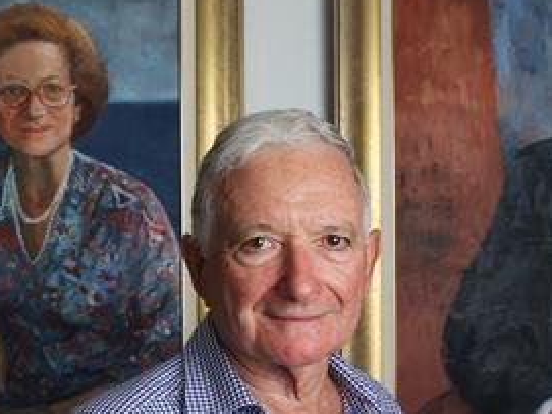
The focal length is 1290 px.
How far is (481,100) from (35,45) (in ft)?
2.44

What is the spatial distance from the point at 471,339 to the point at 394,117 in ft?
1.28

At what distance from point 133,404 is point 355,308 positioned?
285 millimetres

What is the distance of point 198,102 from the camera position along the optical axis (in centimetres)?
211

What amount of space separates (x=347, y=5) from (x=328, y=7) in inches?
1.6

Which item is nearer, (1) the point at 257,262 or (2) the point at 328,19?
(1) the point at 257,262

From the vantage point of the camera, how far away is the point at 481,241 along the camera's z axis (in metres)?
2.13

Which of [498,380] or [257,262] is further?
[498,380]

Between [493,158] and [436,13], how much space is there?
0.85ft

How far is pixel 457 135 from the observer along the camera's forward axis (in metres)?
2.14

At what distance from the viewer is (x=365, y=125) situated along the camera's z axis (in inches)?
83.2

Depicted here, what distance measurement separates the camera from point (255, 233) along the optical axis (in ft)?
4.70

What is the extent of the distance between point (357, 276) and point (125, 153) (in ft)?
2.42

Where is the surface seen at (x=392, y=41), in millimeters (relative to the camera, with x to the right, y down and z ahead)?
(192, -273, 2130)

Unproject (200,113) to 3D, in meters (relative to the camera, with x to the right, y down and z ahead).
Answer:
(-0.12, -0.15, 2.11)

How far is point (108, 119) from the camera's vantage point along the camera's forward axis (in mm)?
2125

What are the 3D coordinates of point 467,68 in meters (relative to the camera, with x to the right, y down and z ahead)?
(0.32, -0.23, 2.14)

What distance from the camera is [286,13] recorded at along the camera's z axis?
2153mm

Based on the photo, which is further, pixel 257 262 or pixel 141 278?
pixel 141 278

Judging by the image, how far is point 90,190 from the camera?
2126mm

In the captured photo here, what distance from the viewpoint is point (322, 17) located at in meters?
2.16
